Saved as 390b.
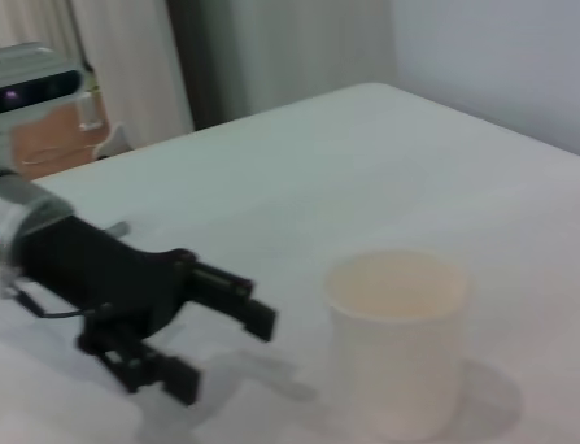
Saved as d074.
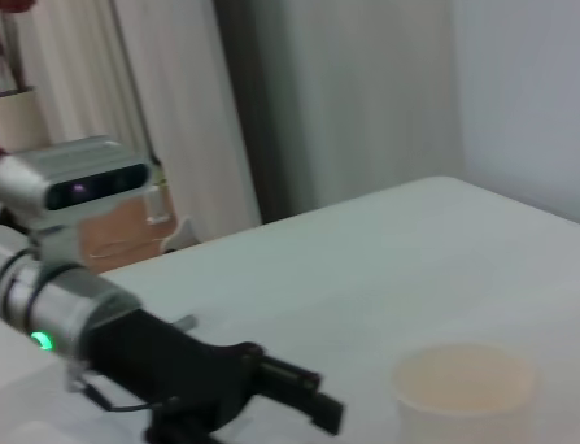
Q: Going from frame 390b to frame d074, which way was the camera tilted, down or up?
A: Up.
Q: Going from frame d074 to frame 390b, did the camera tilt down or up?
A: Down.
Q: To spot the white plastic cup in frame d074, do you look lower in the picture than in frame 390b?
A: Yes.
